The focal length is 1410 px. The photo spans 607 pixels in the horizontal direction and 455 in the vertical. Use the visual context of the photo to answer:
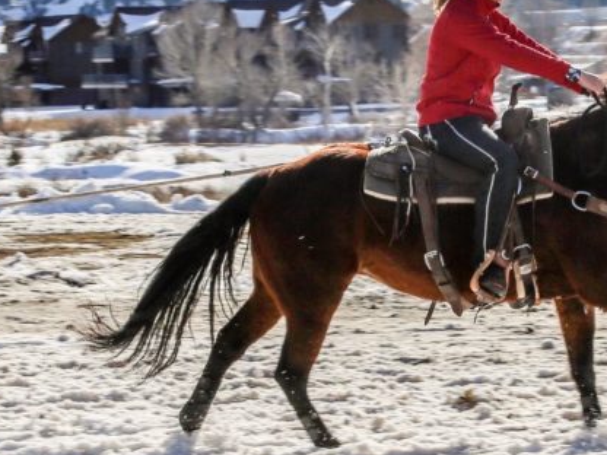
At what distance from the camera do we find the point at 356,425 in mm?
8608

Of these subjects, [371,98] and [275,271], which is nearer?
[275,271]

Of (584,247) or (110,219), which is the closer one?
(584,247)

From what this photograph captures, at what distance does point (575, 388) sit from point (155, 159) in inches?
1239

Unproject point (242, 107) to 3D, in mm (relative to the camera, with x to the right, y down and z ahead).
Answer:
(-2629, -5222, 61107)

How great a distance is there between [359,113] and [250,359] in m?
56.5

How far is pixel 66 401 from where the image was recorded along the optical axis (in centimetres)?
931

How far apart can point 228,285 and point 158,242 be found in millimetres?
9959

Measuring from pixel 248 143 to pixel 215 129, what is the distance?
6.28m

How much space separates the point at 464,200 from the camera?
7.96 meters

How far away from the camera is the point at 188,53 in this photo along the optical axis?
7880cm

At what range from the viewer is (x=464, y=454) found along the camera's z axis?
7.87m

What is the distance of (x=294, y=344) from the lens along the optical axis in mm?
8148

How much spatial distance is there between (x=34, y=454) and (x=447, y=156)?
286 centimetres

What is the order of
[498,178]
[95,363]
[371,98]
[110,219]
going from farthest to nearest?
[371,98] → [110,219] → [95,363] → [498,178]

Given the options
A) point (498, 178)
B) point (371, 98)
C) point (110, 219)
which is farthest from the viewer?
point (371, 98)

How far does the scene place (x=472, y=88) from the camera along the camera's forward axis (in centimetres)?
794

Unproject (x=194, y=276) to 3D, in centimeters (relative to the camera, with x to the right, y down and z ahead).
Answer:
(-66, 29, 857)

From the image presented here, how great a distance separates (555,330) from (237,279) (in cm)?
392

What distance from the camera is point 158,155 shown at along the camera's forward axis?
4229 cm

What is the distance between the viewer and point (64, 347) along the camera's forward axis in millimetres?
11152

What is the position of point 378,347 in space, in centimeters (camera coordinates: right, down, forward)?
(58, 93, 1114)
